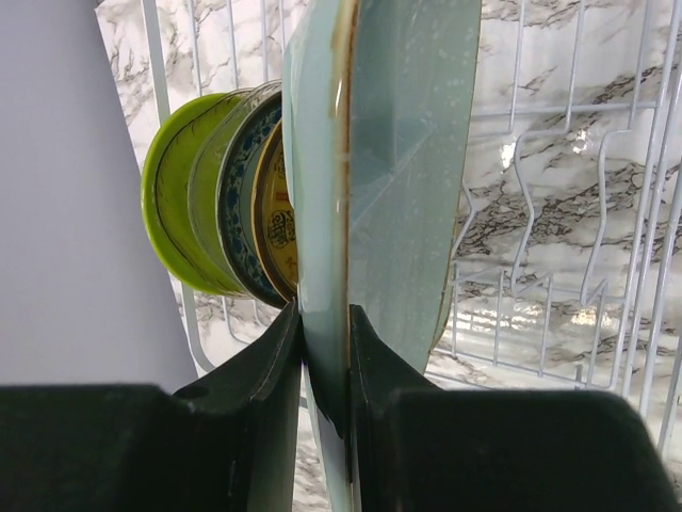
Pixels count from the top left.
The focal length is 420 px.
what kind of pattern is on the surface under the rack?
white and grey marble pattern
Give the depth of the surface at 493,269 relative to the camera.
That's 12.2 inches.
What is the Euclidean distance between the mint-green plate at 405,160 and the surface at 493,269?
6.7 inches
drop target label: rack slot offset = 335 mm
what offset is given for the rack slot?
The rack slot offset is 335 mm.
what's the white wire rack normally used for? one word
drying
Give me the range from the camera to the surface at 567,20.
9.8 inches from the camera.
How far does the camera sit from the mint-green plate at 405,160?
Maybe 6.7 inches.
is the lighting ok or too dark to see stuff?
bright enough, some glare
